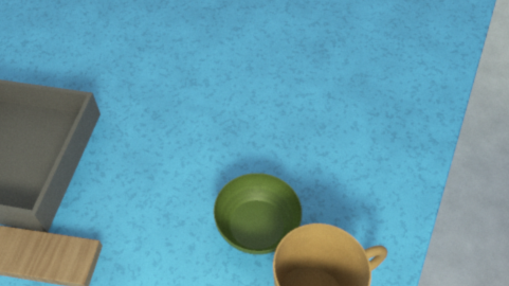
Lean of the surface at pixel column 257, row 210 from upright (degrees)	90
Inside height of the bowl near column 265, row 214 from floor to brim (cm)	3.5
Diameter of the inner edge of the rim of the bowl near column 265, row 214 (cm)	10.0
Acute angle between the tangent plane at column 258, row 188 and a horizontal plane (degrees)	58
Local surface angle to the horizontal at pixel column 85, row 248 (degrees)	0
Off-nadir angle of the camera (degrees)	36
